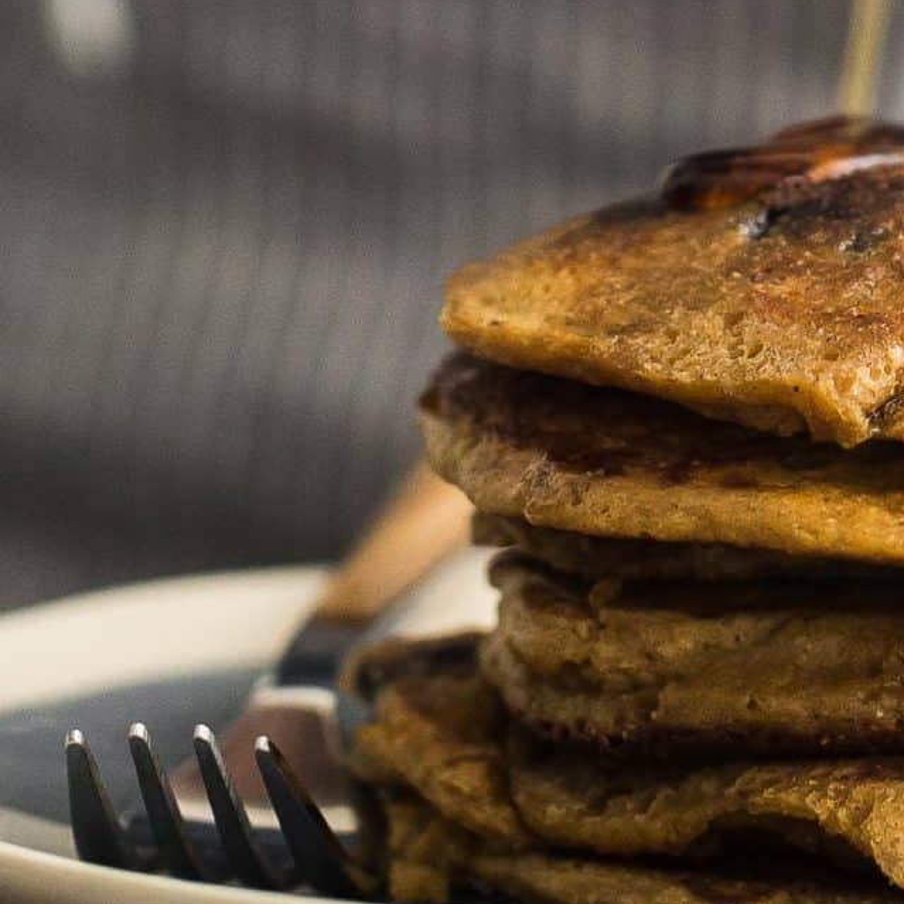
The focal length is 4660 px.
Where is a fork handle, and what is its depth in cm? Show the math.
Location: (379, 573)
Edges: (283, 681), (450, 485)
Size in the image = sqrt((450 - 283)^2 + (681 - 485)^2) = 257 px
Physical size ≈ 3.1 cm
Depth = focal length * physical size / size in the image = 4660 * 3.1 / 257 = 56.2 cm
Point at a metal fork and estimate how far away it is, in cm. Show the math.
Location: (273, 737)
Edges: (161, 876), (460, 498)
Size in the image = sqrt((460 - 161)^2 + (876 - 498)^2) = 482 px
Physical size ≈ 5.0 cm
Depth = focal length * physical size / size in the image = 4660 * 5.0 / 482 = 48.3 cm
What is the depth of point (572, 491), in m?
0.45
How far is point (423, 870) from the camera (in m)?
0.46
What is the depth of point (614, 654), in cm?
45.3
